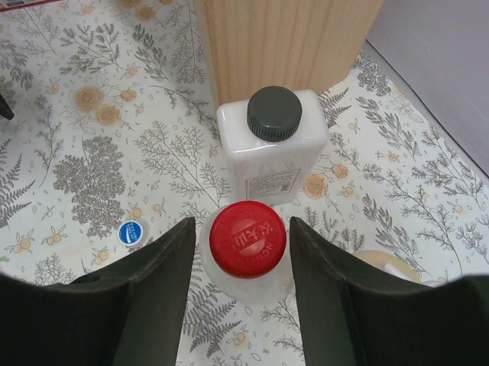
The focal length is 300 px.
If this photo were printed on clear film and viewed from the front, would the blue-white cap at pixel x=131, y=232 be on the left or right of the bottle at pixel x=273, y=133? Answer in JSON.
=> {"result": "left"}
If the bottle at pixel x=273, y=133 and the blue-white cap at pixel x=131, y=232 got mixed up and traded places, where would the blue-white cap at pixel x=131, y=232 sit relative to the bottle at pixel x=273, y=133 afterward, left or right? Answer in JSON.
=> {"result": "right"}
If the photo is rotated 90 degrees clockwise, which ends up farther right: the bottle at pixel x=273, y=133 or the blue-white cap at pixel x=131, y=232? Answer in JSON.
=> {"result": "the bottle"}
